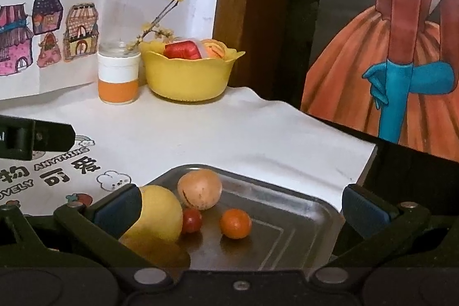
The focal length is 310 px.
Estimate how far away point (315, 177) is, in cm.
41.1
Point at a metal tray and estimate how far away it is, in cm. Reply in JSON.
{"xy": [294, 233], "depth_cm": 28.5}
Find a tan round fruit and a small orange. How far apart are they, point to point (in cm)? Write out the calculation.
Tan round fruit: at (200, 188), depth: about 29.5 cm
Small orange: at (234, 221), depth: about 26.9 cm
Gap across the image: about 4.2 cm
Depth gap = 29.5 - 26.9 = 2.6 cm
Straight-line distance = sqrt(gap across the image^2 + depth gap^2) = sqrt(4.2^2 + 2.6^2) = 4.9 cm
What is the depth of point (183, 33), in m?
0.74
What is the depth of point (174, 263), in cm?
19.1
